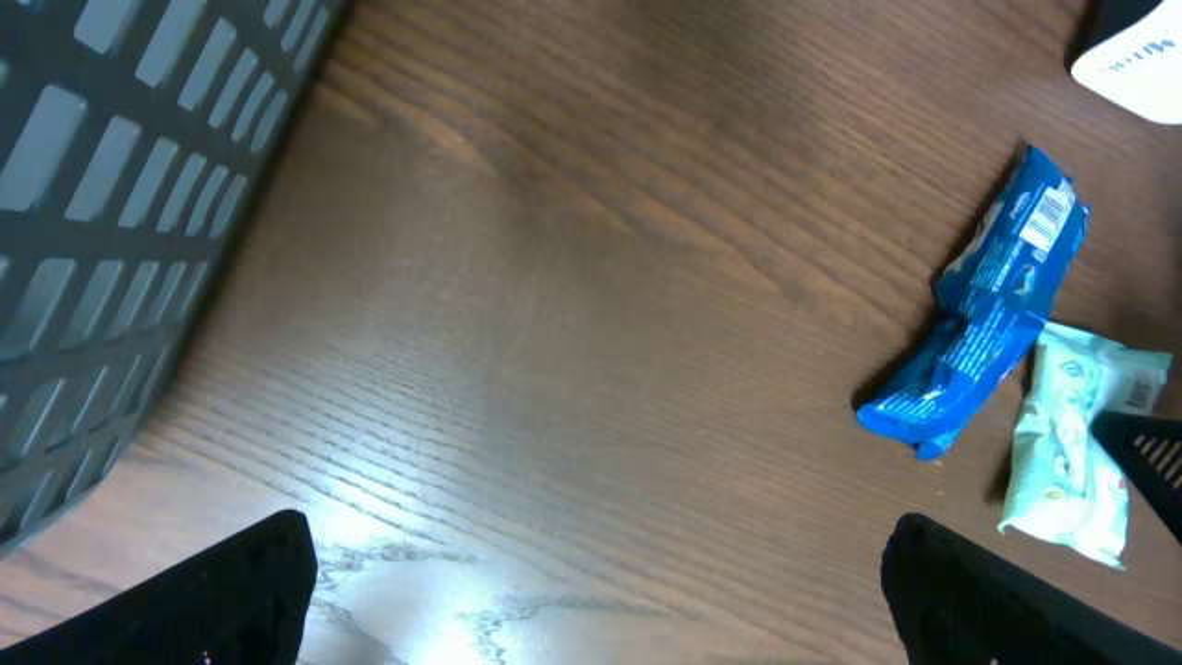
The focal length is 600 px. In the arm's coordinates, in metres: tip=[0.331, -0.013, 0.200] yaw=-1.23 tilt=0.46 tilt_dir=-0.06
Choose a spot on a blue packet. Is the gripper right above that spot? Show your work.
Blue packet: at (1000, 283)
Where the gripper would land: (511, 388)
Offset right in the image ~ 0.241 m
Offset up in the image ~ 0.054 m
Image right, in the arm's axes = (cos(yaw), sin(yaw)) = (cos(-1.23), sin(-1.23)) = (0.334, -0.942)
Image up, in the arm's axes = (-sin(yaw), cos(yaw)) = (0.942, 0.334)
Move = offset right * image right + offset up * image up = 0.241 * (0.334, -0.942) + 0.054 * (0.942, 0.334) = (0.131, -0.209) m
New position = tip + move = (0.331, -0.013) + (0.131, -0.209) = (0.462, -0.222) m
Distance to move = sqrt(0.131**2 + (-0.209)**2) = 0.247 m
Lined up (within 0.02 m)? 0.247 >= 0.02, so no
